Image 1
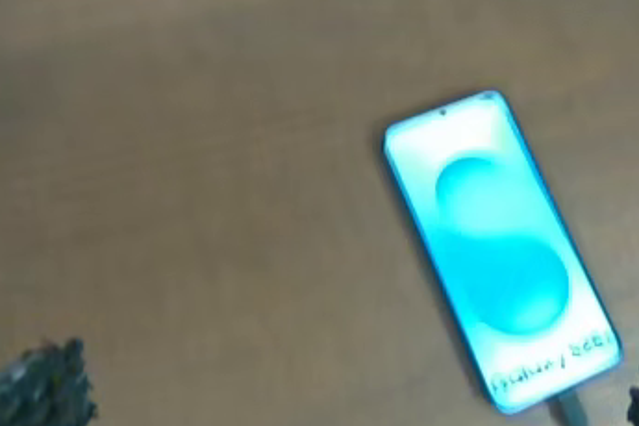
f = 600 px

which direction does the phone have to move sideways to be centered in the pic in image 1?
left
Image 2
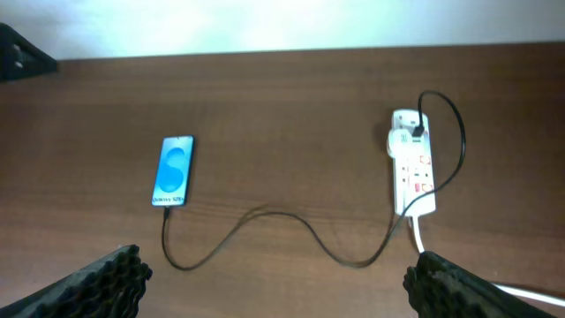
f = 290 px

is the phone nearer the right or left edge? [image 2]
left
